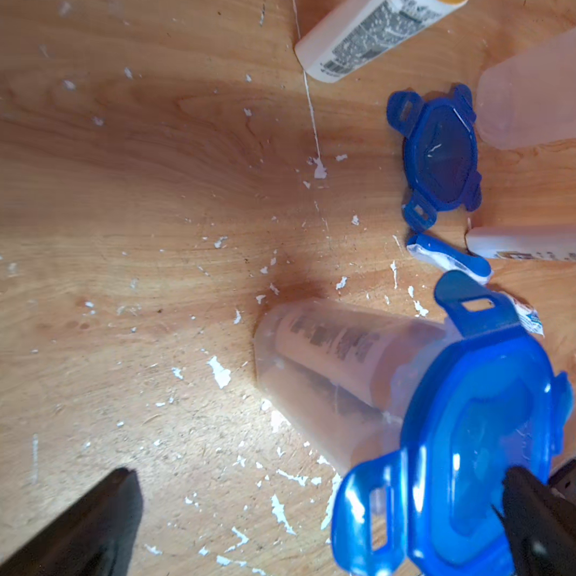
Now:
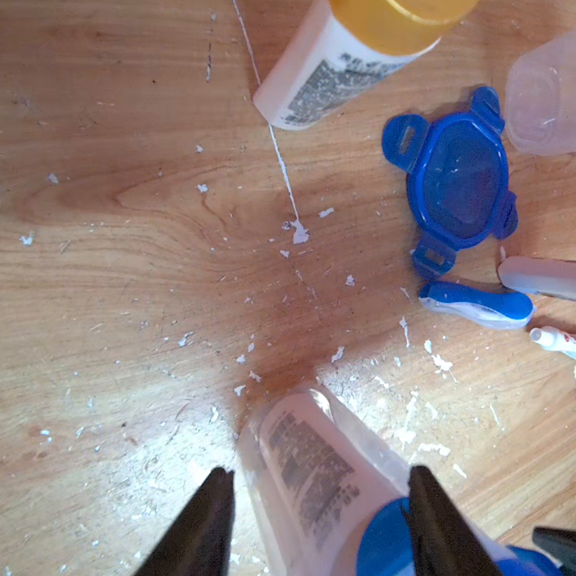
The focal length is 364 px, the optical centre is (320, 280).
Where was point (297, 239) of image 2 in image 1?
[317, 174]
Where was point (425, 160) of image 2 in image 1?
[419, 131]
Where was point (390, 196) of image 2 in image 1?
[390, 156]
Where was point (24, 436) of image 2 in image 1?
[70, 304]
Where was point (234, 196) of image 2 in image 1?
[271, 125]
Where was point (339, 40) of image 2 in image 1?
out of view
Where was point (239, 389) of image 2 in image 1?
[260, 298]
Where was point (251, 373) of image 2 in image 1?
[271, 285]
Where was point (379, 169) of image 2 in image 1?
[384, 131]
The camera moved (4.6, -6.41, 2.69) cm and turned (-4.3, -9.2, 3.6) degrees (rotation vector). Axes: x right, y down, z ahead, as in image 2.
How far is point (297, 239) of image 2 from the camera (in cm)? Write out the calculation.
Match in image 1: (317, 174)
Lens distortion: small, but non-square pixels can throw off triangulation
Depth by eye ~ 21.3 cm
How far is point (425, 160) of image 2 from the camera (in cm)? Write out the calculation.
Match in image 1: (419, 131)
Lens distortion: small, but non-square pixels can throw off triangulation
Depth by eye ~ 23.0 cm
